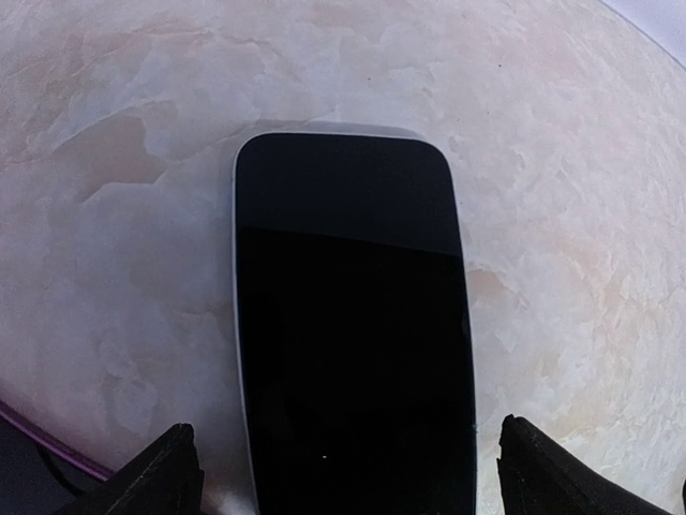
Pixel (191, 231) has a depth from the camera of 0.106 metres.
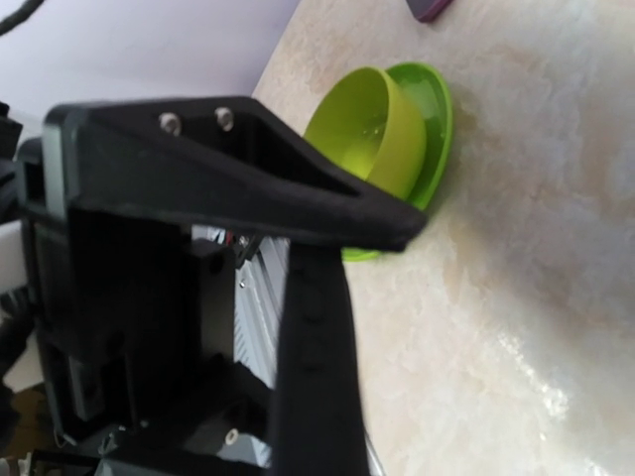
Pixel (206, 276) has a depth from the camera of 0.164 metres.
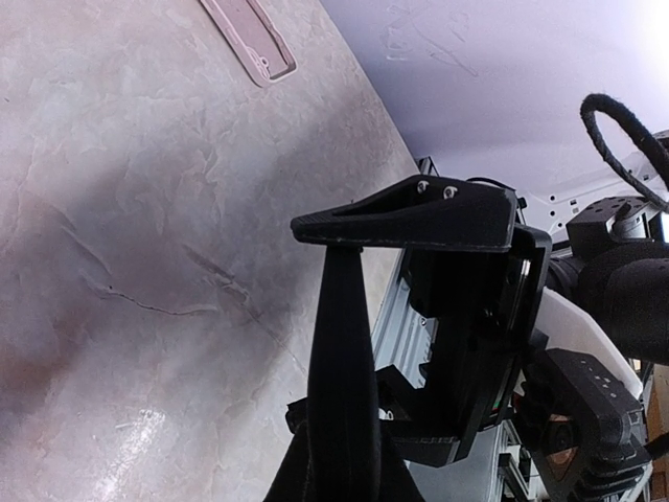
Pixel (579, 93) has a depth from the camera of 0.499 metres.
